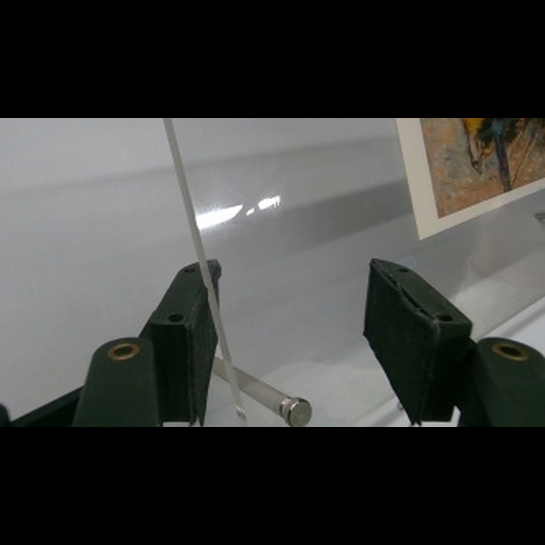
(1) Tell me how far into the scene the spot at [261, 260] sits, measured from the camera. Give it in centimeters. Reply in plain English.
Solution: 19.8 centimetres from the camera.
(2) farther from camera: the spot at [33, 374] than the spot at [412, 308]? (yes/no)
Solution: yes
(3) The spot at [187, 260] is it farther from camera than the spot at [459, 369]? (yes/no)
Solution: yes
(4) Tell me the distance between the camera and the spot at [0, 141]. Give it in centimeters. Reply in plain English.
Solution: Maybe 18.8 centimetres.
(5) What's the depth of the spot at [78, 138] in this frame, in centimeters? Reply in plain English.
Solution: That's 20.7 centimetres.
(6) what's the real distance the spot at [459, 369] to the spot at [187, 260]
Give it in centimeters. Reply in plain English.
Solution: roughly 13.5 centimetres
